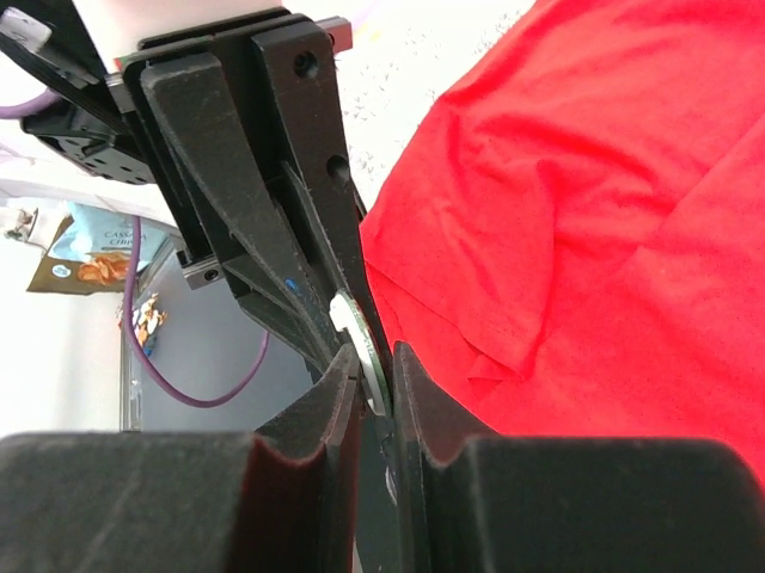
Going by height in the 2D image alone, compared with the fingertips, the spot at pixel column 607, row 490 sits lower.
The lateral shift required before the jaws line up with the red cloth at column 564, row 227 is 12.4 centimeters right.
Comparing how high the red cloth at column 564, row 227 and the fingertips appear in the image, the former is higher.
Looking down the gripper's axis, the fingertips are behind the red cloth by 15.7 centimeters.
